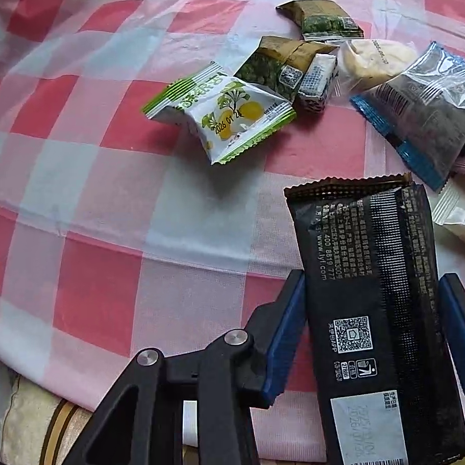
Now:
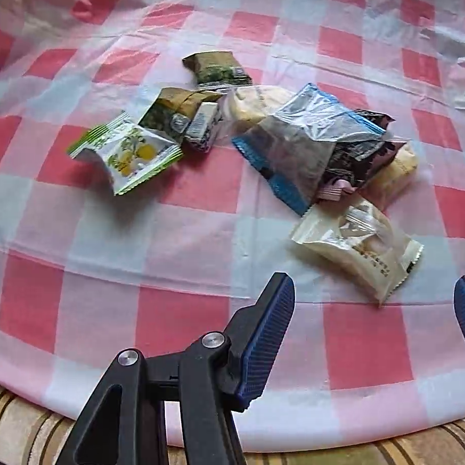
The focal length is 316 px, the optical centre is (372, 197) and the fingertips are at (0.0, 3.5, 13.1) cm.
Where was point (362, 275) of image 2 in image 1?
out of view
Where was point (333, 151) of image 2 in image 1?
out of view
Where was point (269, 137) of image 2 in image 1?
[401, 99]
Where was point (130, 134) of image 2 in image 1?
[229, 88]
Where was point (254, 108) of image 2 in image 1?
[375, 64]
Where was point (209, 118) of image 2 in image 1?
[327, 72]
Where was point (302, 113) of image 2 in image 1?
[436, 74]
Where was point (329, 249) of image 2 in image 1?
out of view
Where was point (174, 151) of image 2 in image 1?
[285, 110]
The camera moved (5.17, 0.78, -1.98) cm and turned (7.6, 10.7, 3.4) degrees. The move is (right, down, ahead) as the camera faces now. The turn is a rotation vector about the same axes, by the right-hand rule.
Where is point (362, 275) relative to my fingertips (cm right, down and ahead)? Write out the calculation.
In image 1: out of view, so can't triangulate
Depth by eye ≈ 19.3 cm
Right of the camera = (x - centre x) * depth / focal length = (362 - 372) * 19.3 / 316 = -0.6 cm
Down from the camera = (y - centre y) * depth / focal length = (275 - 197) * 19.3 / 316 = 4.8 cm
From the fingertips = (right, down, depth) - fingertips = (-0.6, 4.8, 19.3) - (0.0, 3.5, 13.1) = (-0.6, 1.3, 6.2) cm
If I closed now, would that point be between the fingertips? no
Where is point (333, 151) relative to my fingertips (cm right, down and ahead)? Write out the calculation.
In image 1: out of view, so can't triangulate
Depth by eye ≈ 22.0 cm
Right of the camera = (x - centre x) * depth / focal length = (333 - 372) * 22.0 / 316 = -2.7 cm
Down from the camera = (y - centre y) * depth / focal length = (151 - 197) * 22.0 / 316 = -3.2 cm
From the fingertips = (right, down, depth) - fingertips = (-2.7, -3.2, 22.0) - (0.0, 3.5, 13.1) = (-2.7, -6.7, 8.9) cm
If I closed now, would that point be between the fingertips? no
